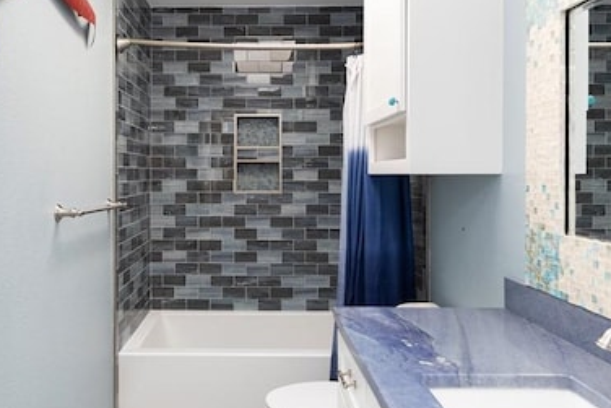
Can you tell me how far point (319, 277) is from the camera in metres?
3.46

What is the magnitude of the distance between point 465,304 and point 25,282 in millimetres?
1645

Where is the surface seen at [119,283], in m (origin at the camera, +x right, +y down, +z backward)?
(-0.92, 0.39, -2.53)

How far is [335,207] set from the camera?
3.45 meters

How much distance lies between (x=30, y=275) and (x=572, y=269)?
151 cm

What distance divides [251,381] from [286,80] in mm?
1816

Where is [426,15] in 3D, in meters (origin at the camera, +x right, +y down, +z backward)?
(0.40, -0.64, -1.85)

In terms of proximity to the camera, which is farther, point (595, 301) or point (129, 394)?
point (129, 394)

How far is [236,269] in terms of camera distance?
3.40 m

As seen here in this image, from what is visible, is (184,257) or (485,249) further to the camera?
(184,257)

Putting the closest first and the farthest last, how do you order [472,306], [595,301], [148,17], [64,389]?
[595,301], [64,389], [472,306], [148,17]

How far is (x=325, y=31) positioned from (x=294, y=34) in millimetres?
197

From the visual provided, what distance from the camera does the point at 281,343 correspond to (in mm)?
3388

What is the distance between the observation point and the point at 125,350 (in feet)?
8.45

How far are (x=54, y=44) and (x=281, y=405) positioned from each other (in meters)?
1.56

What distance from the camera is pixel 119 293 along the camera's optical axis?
2.54 metres

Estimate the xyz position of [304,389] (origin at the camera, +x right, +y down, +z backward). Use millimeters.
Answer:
(-14, 761, -2259)

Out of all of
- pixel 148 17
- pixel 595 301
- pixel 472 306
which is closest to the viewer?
pixel 595 301

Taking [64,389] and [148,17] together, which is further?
[148,17]

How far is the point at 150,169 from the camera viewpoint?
10.8 feet

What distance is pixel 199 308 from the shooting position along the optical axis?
133 inches

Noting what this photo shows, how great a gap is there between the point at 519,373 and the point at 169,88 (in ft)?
8.71

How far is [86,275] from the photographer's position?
6.71 feet
